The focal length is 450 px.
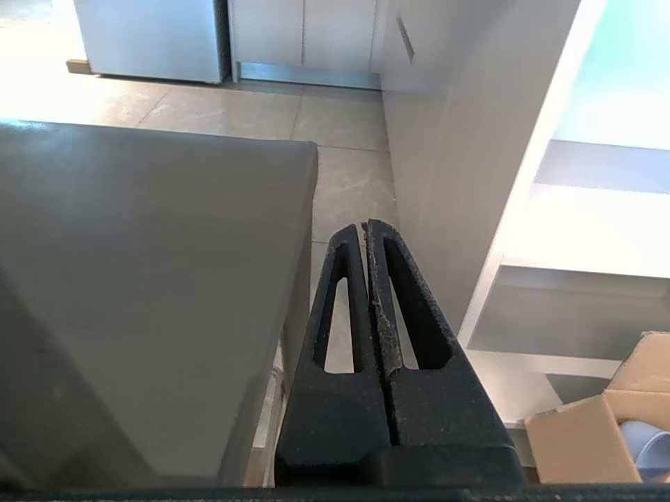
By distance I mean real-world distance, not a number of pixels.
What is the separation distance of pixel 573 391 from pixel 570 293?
26.8cm

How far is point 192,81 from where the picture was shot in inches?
78.86

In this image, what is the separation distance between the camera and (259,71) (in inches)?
81.26

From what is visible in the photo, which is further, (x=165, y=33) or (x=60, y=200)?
(x=165, y=33)

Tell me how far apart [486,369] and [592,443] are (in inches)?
8.45

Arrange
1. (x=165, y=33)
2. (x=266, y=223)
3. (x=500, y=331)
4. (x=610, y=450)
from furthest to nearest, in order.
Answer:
(x=165, y=33) → (x=500, y=331) → (x=610, y=450) → (x=266, y=223)

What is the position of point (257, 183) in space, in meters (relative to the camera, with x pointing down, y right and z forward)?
(-0.051, -0.059, 0.341)

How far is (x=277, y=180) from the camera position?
13.66 inches

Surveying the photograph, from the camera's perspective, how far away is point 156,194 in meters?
0.321

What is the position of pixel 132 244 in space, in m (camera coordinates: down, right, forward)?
(-0.004, -0.127, 0.279)

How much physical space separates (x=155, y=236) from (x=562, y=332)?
2.769ft

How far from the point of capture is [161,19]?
6.092 ft

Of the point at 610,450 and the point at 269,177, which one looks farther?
the point at 610,450

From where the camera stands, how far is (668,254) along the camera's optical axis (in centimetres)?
53.8

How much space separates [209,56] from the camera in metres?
1.942

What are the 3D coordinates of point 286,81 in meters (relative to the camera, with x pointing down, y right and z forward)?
(-0.780, -0.224, 2.064)

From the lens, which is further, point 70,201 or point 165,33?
point 165,33

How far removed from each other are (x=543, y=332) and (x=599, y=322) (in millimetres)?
129

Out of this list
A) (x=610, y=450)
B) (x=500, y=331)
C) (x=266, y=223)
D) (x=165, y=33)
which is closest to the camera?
(x=266, y=223)

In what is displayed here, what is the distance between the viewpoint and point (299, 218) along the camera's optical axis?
31.7 centimetres

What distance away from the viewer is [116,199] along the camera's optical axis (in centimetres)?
31.3

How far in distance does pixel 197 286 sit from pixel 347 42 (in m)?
1.938

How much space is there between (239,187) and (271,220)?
0.047 metres
